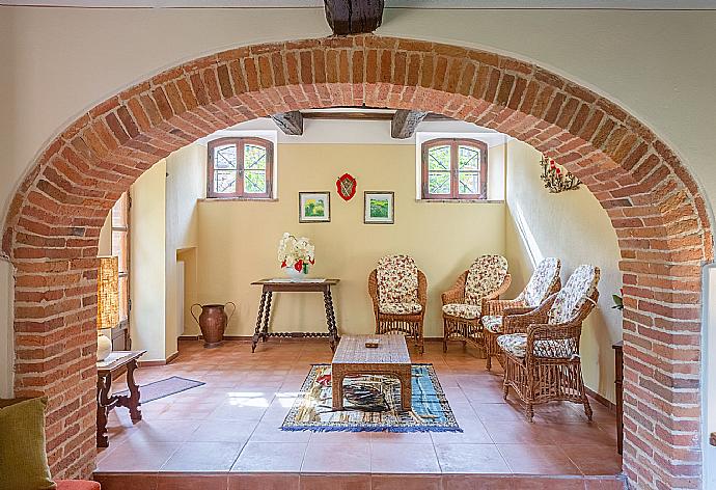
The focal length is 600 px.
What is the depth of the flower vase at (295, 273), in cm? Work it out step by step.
Edge pixels: (283, 270), (307, 274)
True span ≈ 31.2 cm
Span in pixels = √((307 − 283)² + (274 − 270)²) = 24 px
Depth = focal length × true span / span in pixels = 600 × 31.2 / 24 = 780.0 cm
